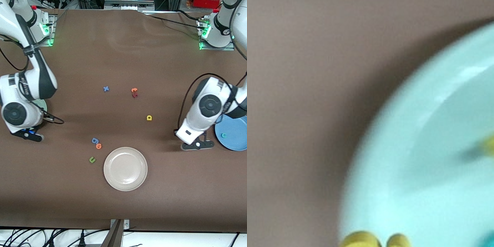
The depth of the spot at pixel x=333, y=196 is 24.6 cm.
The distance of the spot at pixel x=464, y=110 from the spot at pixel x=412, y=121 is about 2.7 cm.
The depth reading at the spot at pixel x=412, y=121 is 22.3 cm.
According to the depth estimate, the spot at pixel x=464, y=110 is 23.0 cm from the camera.
